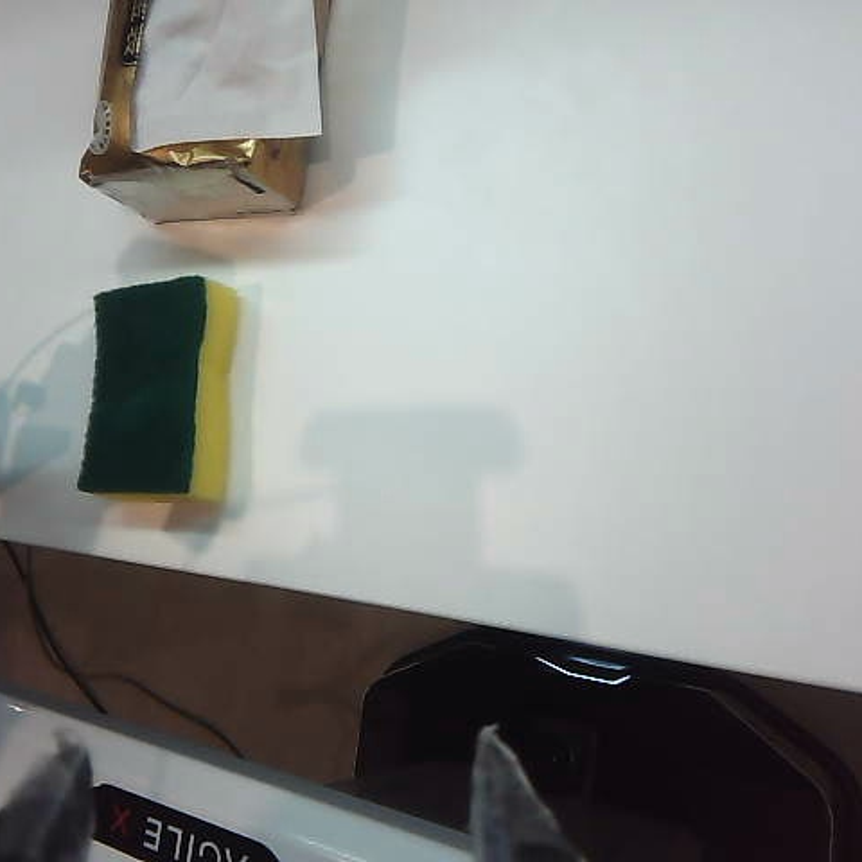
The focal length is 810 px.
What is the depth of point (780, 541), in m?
0.267
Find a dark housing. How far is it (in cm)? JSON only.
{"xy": [604, 737], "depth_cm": 92.1}
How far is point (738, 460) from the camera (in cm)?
27.7
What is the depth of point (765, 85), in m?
0.288
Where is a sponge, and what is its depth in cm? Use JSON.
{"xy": [158, 387], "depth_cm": 38.2}
